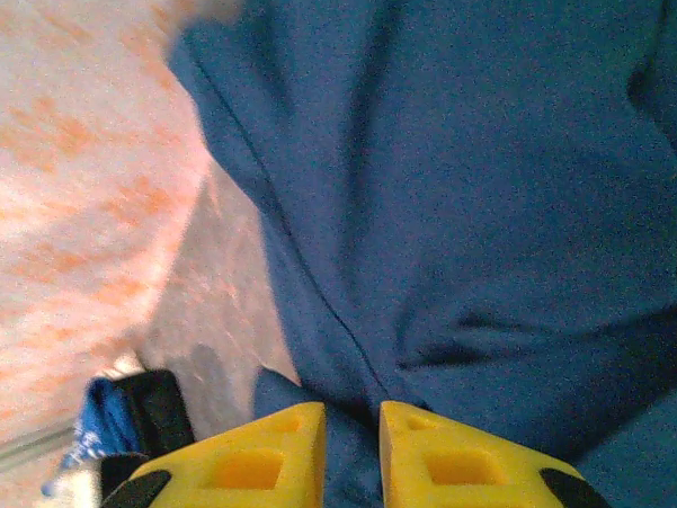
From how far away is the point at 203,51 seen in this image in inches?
9.05

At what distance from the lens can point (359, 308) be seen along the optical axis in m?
0.196

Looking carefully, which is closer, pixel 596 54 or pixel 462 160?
pixel 596 54

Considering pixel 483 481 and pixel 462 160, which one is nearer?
pixel 483 481

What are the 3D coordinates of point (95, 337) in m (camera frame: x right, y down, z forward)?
(-0.279, 0.096, 0.510)

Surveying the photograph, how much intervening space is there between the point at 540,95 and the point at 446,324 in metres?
0.083

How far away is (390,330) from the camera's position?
0.605ft

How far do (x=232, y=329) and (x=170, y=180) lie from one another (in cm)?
12.5

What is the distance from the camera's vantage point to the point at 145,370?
1.854 feet

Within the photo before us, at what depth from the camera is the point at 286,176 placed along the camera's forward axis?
218 millimetres

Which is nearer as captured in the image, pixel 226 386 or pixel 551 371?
pixel 551 371

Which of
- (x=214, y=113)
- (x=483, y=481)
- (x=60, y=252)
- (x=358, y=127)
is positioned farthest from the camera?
(x=60, y=252)

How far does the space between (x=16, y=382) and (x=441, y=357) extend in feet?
1.811

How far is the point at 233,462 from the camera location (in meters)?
0.071

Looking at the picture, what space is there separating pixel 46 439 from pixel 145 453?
36.9cm

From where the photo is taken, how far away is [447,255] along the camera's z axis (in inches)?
6.29

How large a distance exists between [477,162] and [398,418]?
10.0 centimetres

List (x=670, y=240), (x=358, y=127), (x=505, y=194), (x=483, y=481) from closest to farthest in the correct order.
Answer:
(x=483, y=481) < (x=670, y=240) < (x=505, y=194) < (x=358, y=127)

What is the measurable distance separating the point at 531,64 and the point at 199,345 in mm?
357

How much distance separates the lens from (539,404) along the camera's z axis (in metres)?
0.135

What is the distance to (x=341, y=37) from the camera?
0.591ft

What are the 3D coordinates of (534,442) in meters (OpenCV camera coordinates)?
(0.062, 0.059, 0.135)

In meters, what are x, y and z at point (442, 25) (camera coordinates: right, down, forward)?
(0.037, -0.081, 0.154)
